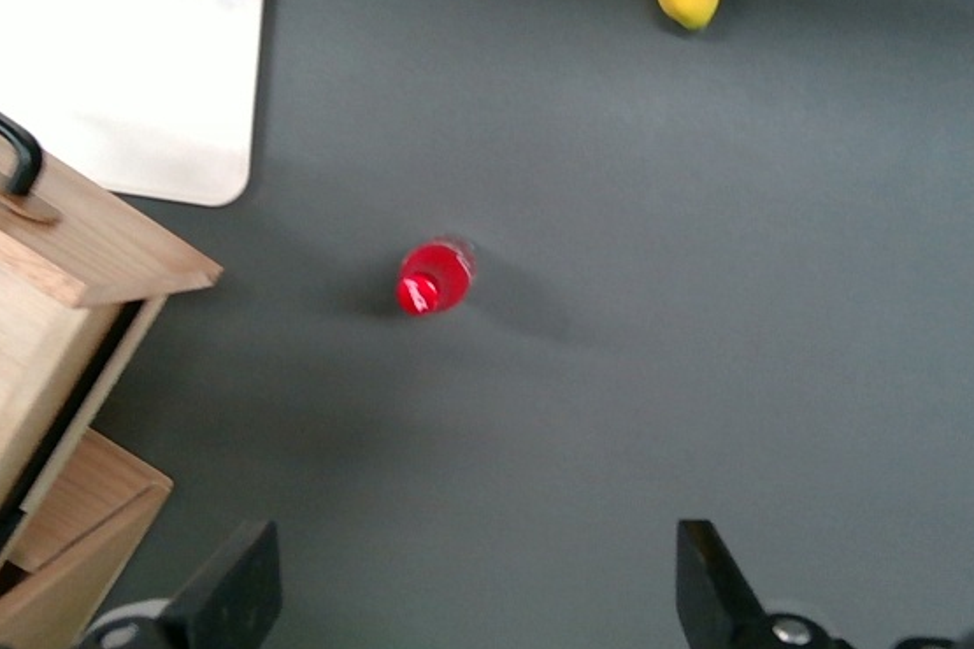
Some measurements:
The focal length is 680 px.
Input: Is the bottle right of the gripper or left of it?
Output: left
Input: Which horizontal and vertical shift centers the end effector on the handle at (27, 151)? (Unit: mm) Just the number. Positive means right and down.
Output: -249, -106
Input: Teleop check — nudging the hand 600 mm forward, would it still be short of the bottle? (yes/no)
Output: No.
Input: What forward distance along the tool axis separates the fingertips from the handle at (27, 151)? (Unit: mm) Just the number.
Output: 213
